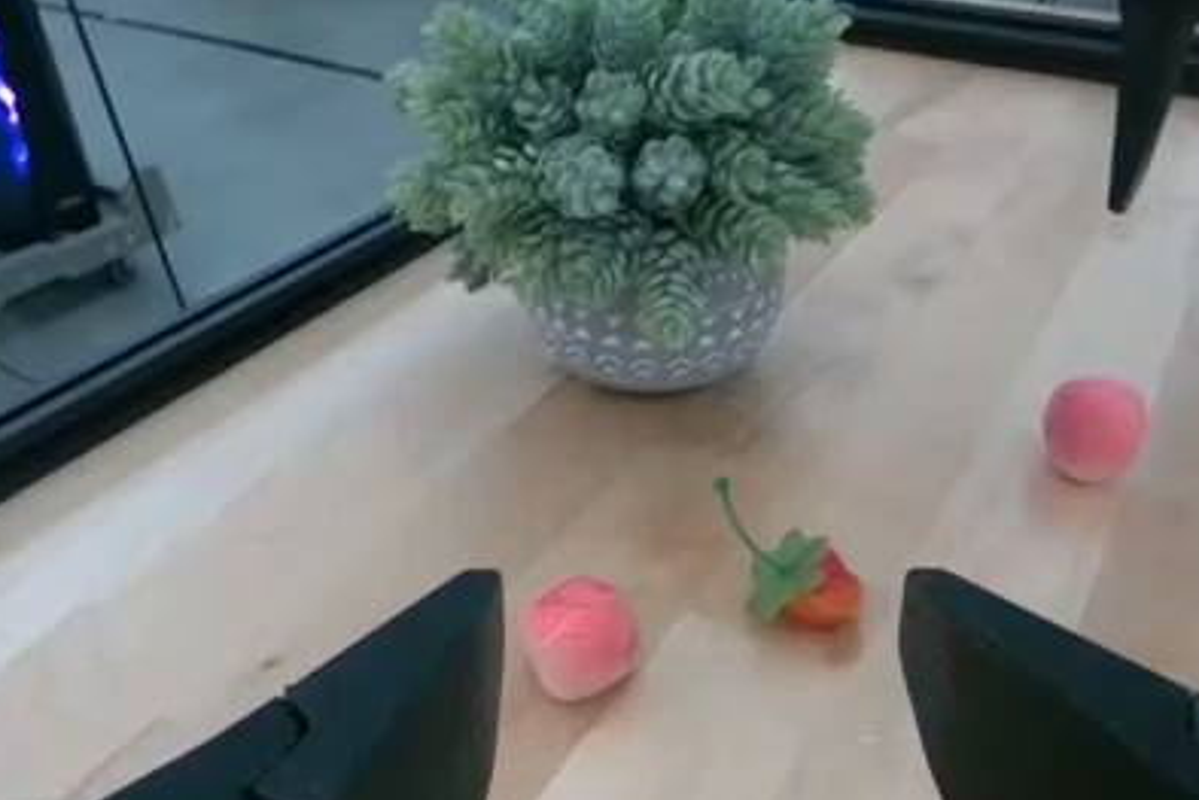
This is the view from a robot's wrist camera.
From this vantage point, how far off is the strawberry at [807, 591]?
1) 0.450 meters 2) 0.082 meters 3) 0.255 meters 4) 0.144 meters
3) 0.255 meters
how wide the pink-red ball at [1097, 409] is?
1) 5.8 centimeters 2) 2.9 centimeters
2) 2.9 centimeters
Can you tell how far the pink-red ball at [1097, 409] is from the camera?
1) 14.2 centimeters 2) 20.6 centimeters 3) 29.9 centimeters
3) 29.9 centimeters
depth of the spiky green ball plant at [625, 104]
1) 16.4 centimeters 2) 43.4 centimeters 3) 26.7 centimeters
3) 26.7 centimeters
